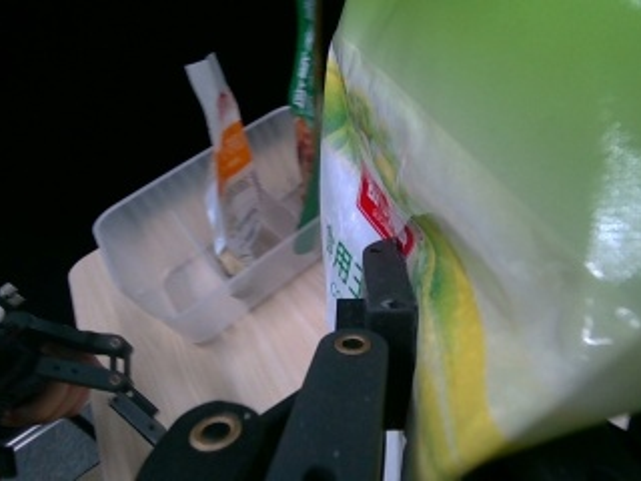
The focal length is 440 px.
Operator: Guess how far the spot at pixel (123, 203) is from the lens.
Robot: 0.436m
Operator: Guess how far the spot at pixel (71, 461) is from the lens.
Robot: 1.119m
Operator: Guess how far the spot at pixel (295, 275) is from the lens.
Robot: 0.418m
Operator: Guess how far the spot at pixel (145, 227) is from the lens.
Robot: 0.455m
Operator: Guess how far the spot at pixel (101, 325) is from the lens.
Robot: 0.465m
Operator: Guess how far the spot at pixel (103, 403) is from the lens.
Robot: 0.390m
